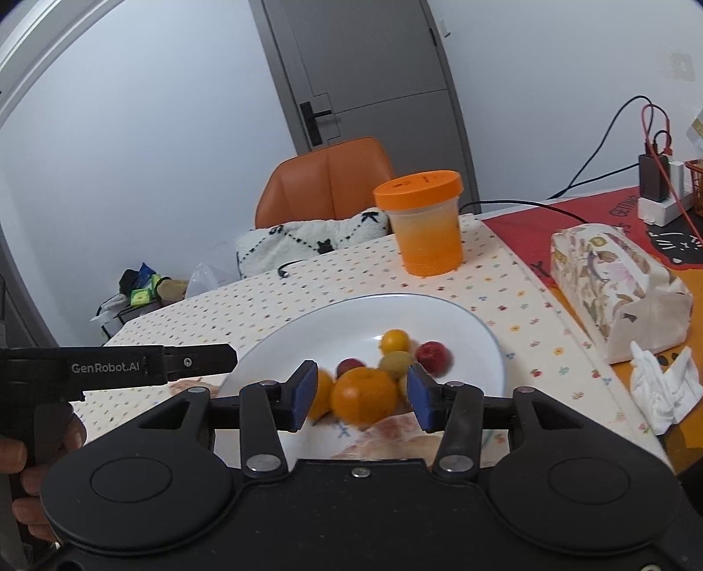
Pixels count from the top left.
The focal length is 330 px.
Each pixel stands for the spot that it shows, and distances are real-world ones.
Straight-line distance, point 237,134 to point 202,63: 0.49 metres.
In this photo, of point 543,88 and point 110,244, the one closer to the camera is point 543,88.
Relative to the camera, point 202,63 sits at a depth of 1.29 metres.
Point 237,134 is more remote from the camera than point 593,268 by 1.30 metres.
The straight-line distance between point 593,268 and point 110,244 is 2.35 metres.
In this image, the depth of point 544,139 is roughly 0.90 metres.
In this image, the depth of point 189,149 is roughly 1.50 metres.
